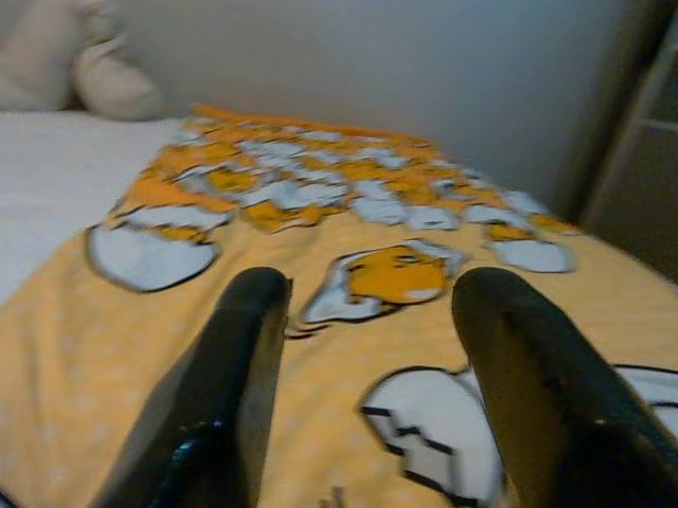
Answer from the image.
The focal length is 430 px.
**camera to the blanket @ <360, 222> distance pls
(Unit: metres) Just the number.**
0.643

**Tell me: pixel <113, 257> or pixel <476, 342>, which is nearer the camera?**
pixel <476, 342>

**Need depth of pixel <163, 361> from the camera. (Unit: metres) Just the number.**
0.324

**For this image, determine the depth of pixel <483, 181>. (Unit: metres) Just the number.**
0.990

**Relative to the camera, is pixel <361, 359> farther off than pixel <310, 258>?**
No.

